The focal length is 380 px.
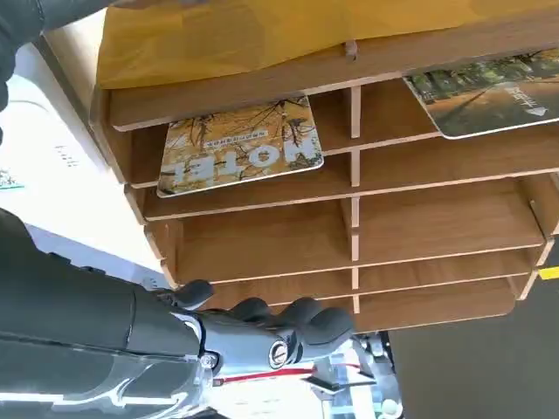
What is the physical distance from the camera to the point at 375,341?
6.412 ft

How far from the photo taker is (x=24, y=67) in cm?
16.4

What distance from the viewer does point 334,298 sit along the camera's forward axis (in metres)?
0.23

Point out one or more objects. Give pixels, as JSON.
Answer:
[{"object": "rack", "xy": [444, 223]}, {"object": "green scenic card", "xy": [521, 87]}, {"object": "yellow card marked MOTEL", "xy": [241, 147]}]

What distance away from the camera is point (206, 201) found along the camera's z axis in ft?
0.58

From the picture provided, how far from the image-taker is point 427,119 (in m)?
0.16

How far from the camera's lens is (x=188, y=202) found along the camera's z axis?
0.581 ft
